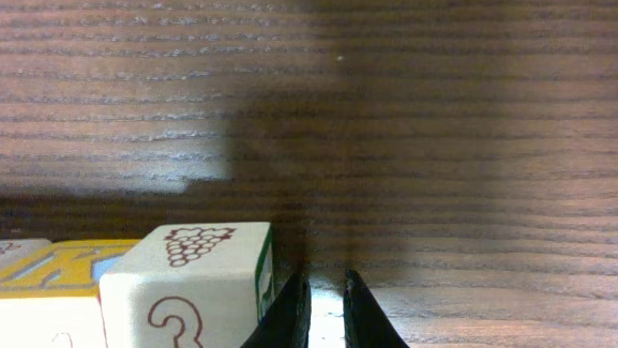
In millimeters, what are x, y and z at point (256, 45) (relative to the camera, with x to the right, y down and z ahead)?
(-13, -32, 86)

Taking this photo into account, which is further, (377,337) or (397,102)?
(397,102)

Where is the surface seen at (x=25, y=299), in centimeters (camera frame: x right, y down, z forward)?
(-5.6, 2.5, 6.9)

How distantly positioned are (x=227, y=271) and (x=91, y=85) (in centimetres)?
6.0

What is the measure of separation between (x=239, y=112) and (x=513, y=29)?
73 mm

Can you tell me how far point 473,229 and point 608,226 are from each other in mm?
40

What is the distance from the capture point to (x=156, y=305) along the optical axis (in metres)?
0.070

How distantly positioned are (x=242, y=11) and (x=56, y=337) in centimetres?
8.2

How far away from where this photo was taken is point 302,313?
0.077 metres

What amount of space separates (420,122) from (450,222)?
2.9cm

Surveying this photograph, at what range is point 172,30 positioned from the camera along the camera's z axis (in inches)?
3.37

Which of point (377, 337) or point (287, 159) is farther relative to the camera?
point (287, 159)

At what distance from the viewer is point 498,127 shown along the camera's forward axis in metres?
0.091

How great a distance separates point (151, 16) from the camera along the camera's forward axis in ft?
0.279

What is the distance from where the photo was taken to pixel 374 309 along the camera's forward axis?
70mm

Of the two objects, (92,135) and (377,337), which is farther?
(92,135)

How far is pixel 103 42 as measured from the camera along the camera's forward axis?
86 mm

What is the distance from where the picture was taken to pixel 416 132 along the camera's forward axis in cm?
9.1

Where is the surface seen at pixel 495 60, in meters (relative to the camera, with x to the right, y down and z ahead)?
(0.048, -0.029, 0.088)

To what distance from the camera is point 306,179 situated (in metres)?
0.093

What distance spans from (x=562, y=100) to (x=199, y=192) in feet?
0.327
